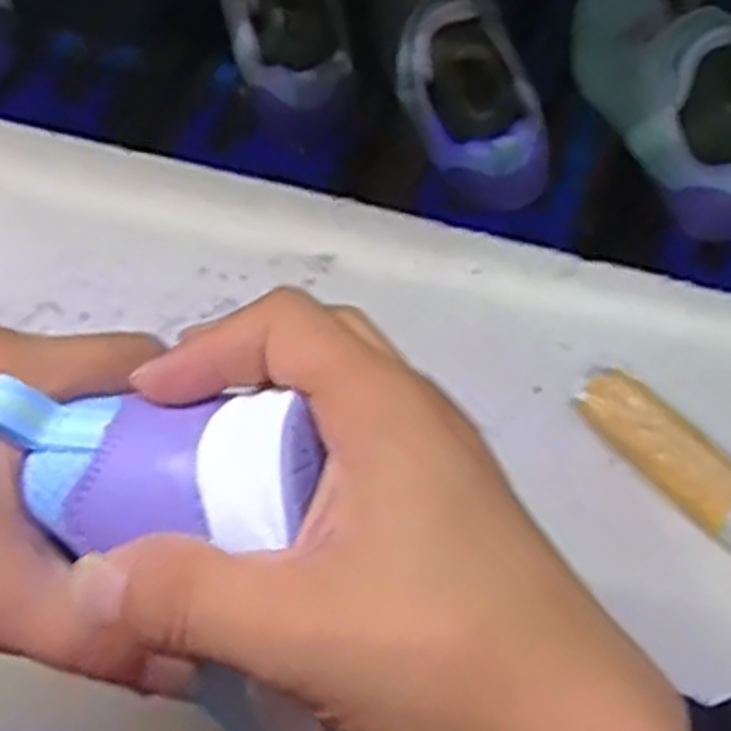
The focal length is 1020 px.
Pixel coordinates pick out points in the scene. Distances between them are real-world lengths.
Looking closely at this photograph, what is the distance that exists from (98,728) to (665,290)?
30.0 centimetres

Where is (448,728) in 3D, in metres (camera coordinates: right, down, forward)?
(0.018, 0.076, 0.218)

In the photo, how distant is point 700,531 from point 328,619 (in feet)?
0.775

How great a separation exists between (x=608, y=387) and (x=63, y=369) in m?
0.230

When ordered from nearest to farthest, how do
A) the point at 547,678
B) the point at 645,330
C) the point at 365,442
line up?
1. the point at 547,678
2. the point at 365,442
3. the point at 645,330

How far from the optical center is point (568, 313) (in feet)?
1.520

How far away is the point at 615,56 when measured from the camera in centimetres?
57.2

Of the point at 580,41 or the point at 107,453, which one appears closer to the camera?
the point at 107,453

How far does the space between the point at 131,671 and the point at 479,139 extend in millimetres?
327

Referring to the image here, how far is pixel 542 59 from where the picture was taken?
26.66 inches

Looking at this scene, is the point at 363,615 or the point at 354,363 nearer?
the point at 363,615

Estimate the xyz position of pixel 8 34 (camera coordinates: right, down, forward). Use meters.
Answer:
(-0.213, -0.199, 0.630)

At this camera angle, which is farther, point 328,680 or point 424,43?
point 424,43

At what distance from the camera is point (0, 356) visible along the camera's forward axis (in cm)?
28.2

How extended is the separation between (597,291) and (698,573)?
136mm

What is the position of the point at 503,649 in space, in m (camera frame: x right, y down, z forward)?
(0.030, 0.060, 0.218)

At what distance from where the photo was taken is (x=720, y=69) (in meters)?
0.504

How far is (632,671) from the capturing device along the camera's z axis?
22.5cm

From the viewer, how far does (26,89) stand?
617 millimetres

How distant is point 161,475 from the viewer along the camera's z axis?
0.861 ft

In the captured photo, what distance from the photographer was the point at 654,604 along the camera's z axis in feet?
1.329

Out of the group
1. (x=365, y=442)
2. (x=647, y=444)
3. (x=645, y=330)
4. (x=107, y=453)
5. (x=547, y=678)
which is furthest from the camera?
(x=645, y=330)
